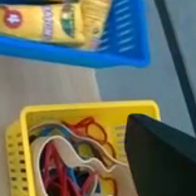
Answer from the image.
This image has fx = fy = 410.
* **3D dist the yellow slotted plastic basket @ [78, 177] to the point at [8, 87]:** 10.3 cm
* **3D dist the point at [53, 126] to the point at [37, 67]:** 7.8 cm
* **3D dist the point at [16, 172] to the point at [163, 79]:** 176.6 cm
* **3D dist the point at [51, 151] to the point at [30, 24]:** 12.3 cm
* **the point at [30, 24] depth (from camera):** 26.4 cm
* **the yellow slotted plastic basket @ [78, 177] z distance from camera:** 37.0 cm
